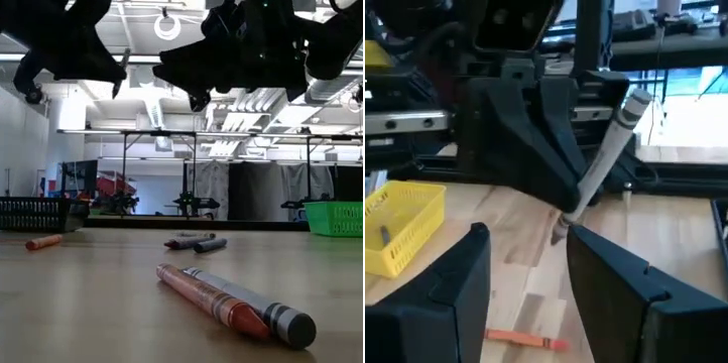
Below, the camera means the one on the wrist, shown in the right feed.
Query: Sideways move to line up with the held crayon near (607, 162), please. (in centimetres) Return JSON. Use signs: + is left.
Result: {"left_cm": -3.1}
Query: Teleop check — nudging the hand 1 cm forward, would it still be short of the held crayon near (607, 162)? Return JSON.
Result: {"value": true}
